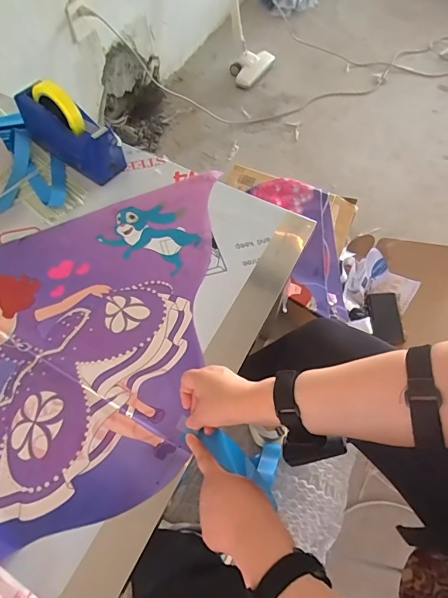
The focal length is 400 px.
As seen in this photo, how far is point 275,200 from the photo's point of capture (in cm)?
115.5

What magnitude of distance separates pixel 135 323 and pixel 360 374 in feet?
1.152

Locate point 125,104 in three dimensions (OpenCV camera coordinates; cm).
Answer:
(-37.3, -73.5, 151.6)

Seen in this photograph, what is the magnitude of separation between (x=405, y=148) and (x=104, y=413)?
4.550 feet

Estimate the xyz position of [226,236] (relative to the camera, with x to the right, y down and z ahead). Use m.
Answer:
(0.004, -0.108, 0.689)

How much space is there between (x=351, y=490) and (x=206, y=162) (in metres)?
1.090

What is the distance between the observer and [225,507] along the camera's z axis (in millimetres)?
416

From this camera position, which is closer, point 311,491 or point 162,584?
point 162,584

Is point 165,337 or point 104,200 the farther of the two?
point 104,200

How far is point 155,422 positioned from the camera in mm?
538

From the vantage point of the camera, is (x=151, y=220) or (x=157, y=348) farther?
(x=151, y=220)

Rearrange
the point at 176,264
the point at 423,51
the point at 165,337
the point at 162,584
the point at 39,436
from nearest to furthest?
1. the point at 162,584
2. the point at 39,436
3. the point at 165,337
4. the point at 176,264
5. the point at 423,51

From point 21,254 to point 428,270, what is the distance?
1025 mm

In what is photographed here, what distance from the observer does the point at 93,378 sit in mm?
565

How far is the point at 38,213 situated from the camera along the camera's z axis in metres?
0.698

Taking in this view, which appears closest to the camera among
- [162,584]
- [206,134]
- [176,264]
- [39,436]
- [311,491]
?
[162,584]

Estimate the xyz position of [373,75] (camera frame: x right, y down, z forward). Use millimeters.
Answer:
(591, -884, 1585)

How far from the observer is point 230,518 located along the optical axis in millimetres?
404

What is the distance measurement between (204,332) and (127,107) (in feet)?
4.221

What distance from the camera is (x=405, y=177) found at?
1362 mm

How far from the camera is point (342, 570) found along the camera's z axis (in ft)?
2.694

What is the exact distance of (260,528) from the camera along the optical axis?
38.3 centimetres

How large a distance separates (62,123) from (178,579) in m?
0.708
